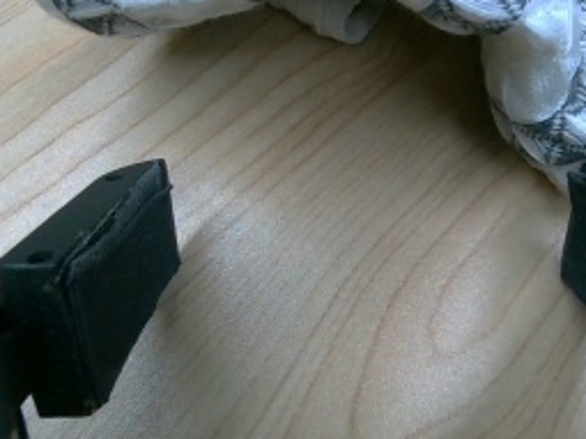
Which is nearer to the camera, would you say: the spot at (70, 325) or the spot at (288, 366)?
spot at (70, 325)
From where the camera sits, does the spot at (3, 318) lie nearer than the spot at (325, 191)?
Yes.
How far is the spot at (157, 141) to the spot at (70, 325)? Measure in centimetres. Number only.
6.0
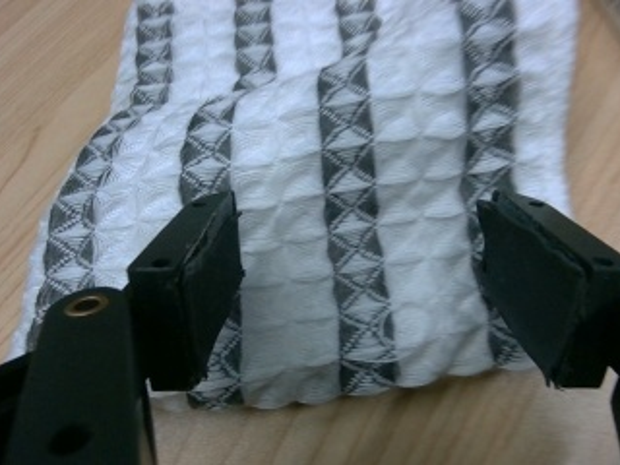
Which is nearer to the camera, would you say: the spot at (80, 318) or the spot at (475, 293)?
spot at (80, 318)
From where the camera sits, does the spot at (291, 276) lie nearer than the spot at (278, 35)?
Yes.
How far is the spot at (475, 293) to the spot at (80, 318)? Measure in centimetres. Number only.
7.9
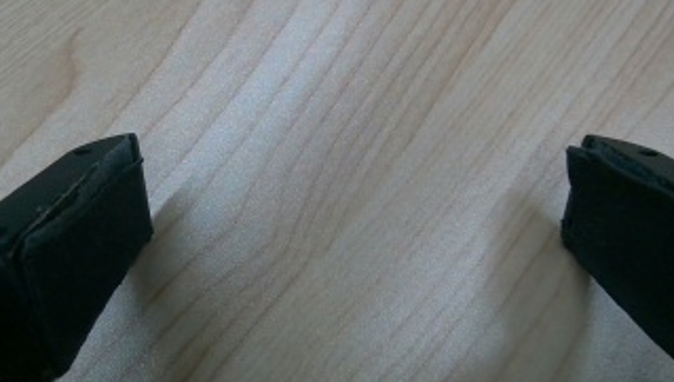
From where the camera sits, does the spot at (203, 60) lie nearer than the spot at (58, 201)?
No.
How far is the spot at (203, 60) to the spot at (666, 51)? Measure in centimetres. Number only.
11.8
